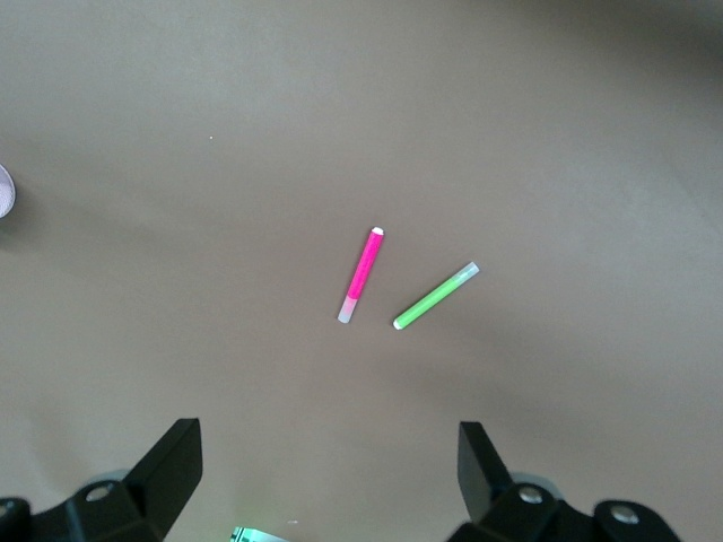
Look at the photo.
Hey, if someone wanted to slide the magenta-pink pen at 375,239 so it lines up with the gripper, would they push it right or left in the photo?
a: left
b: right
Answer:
a
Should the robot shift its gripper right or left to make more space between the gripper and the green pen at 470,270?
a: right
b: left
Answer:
b
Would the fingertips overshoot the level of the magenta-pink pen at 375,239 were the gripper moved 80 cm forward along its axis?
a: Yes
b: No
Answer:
a
